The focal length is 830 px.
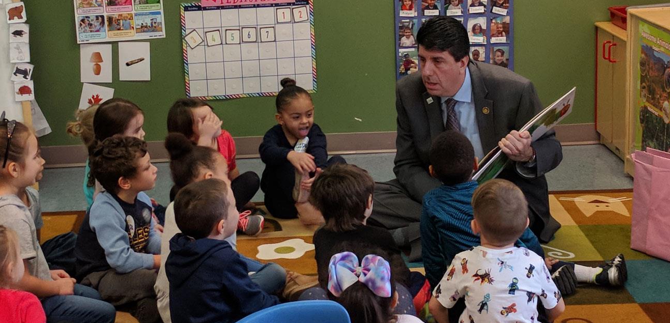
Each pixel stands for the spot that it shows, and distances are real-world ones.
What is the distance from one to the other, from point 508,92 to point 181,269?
5.02 feet

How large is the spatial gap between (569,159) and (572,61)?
55cm

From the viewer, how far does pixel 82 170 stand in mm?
4518

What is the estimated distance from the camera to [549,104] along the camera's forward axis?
4503mm

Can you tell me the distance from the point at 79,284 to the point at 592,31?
297 cm

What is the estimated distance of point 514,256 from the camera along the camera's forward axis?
6.92 feet

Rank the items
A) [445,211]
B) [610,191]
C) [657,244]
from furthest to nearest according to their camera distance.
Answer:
[610,191] > [657,244] > [445,211]

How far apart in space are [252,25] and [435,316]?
8.25ft

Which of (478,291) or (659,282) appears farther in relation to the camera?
(659,282)

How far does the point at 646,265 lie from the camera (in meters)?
2.96

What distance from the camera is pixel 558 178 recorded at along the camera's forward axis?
4.00m

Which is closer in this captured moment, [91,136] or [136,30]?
[91,136]

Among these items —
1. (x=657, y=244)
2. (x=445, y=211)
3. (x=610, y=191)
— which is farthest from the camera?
(x=610, y=191)

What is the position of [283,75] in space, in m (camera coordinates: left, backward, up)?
(0.28, -4.49, 0.46)

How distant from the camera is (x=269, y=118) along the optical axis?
4.55 metres

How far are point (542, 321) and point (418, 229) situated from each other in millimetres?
943

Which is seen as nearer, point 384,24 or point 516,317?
point 516,317

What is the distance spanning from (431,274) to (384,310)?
626 mm

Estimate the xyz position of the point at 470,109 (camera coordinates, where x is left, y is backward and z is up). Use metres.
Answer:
(-0.52, -3.18, 0.20)

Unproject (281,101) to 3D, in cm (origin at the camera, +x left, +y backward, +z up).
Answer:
(23, -357, 26)

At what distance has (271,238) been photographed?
3440 mm

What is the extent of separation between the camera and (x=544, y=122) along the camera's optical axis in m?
2.91

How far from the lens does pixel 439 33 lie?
2.95 metres
